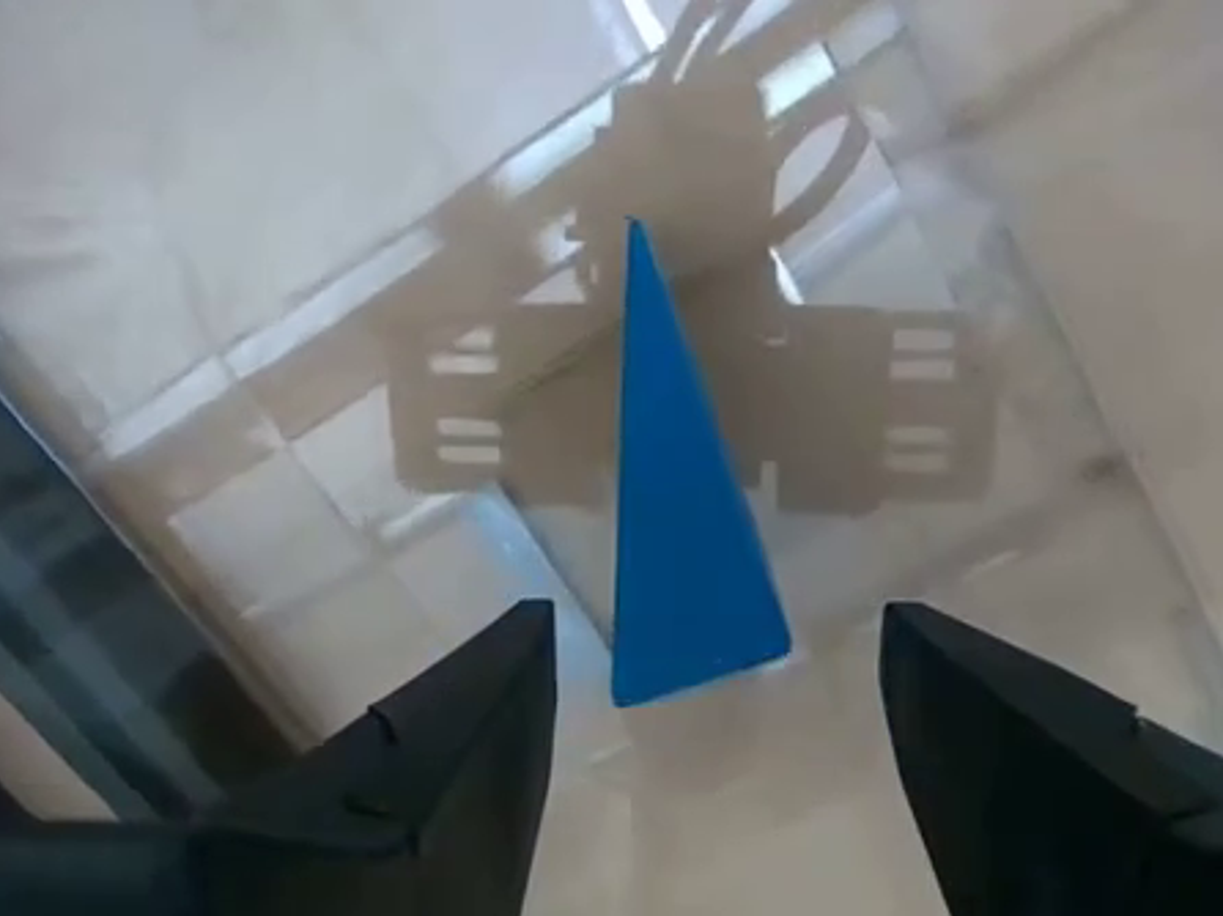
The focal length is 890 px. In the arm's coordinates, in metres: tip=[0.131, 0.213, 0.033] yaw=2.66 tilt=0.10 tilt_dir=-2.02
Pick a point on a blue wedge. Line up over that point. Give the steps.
Blue wedge: pixel (673, 522)
Where the gripper would land: (714, 631)
Offset right in the picture ≈ -0.005 m
Offset up in the picture ≈ 0.014 m
Picture right, in the arm's axes = (cos(yaw), sin(yaw)) = (cos(2.66), sin(2.66)) = (-0.886, 0.463)
Picture up, in the arm's axes = (-sin(yaw), cos(yaw)) = (-0.463, -0.886)
Move = offset right × picture right + offset up × picture up = -0.005 × (-0.886, 0.463) + 0.014 × (-0.463, -0.886) = (-0.002, -0.015) m
Goal = tip + move = (0.131, 0.213) + (-0.002, -0.015) = (0.129, 0.198) m
Length of the move = √((-0.002)² + (-0.015)²) = 0.015 m
Already lined up (within 0.02 m)? 0.015 < 0.02, so yes
